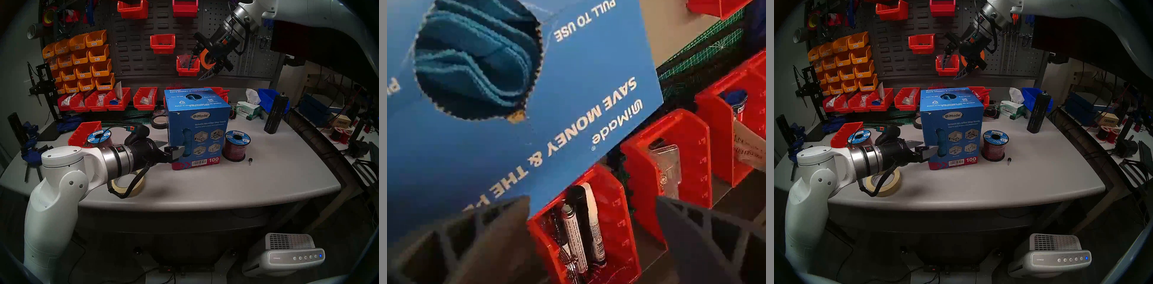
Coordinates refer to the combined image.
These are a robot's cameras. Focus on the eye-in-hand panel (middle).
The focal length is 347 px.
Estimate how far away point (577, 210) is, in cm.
36.6
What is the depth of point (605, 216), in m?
0.403
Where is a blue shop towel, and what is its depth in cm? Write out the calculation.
Pixel: (478, 58)
Opposite edges: (417, 33), (537, 75)
Apparent size = sqrt((537 - 417)^2 + (75 - 33)^2) = 127 px
Real size: about 5.3 cm
Distance from the camera = focal length * real size / apparent size = 347 * 5.3 / 127 = 14.5 cm
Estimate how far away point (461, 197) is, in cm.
15.1
